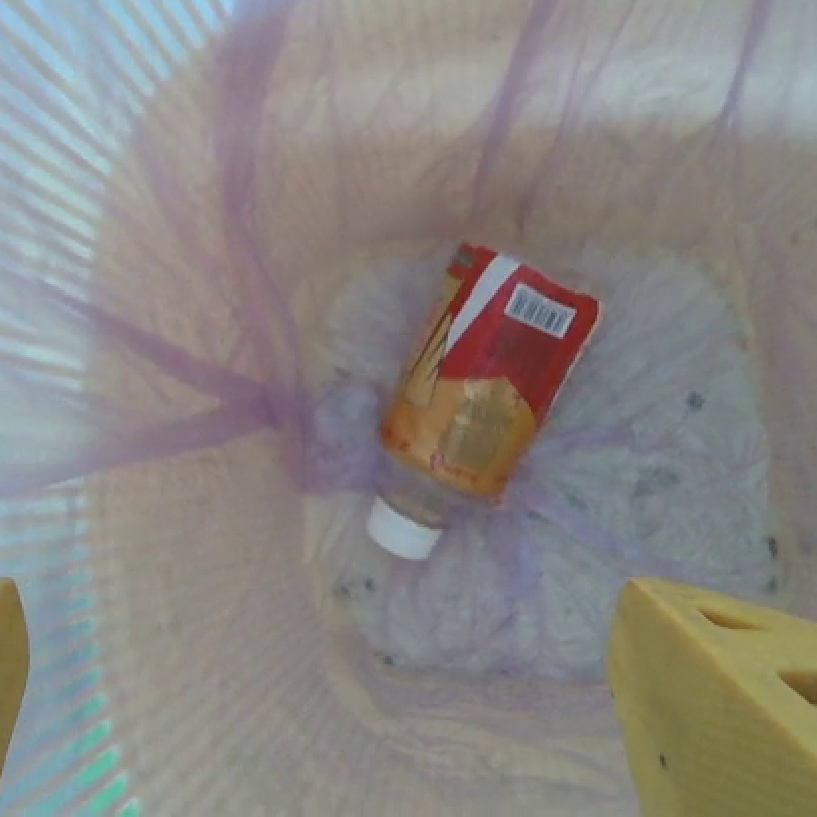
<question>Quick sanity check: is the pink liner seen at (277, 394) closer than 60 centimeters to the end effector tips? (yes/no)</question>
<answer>Yes.</answer>
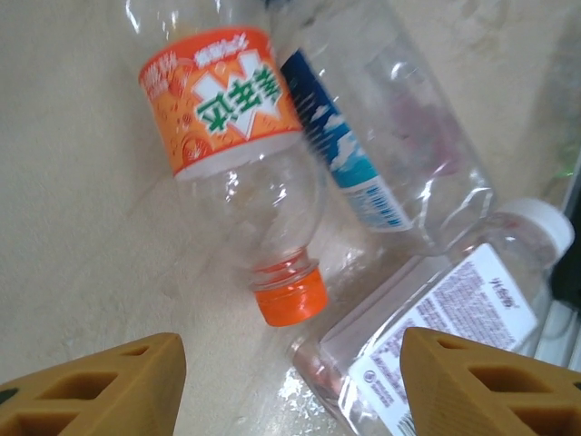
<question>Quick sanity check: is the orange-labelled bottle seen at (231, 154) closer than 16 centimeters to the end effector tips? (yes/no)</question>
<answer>Yes.</answer>
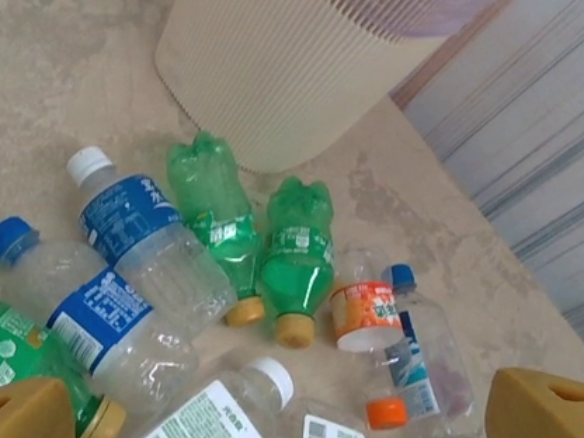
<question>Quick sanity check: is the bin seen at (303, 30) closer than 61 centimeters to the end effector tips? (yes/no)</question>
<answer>Yes.</answer>
